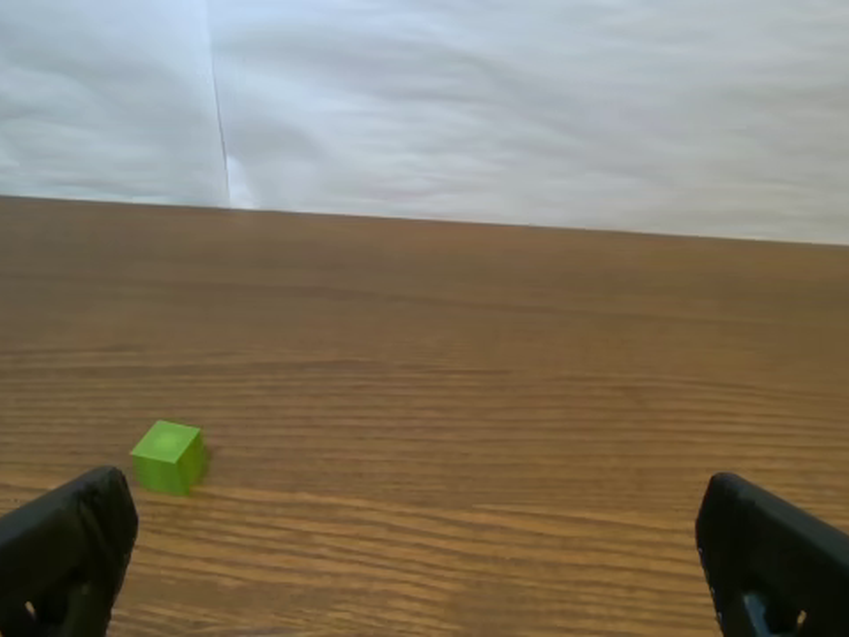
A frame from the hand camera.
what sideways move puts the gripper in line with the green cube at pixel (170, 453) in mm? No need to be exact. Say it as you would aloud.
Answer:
one hundred thirty-seven millimetres left
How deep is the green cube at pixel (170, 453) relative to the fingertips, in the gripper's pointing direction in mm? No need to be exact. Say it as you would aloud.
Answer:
one hundred thirty-six millimetres
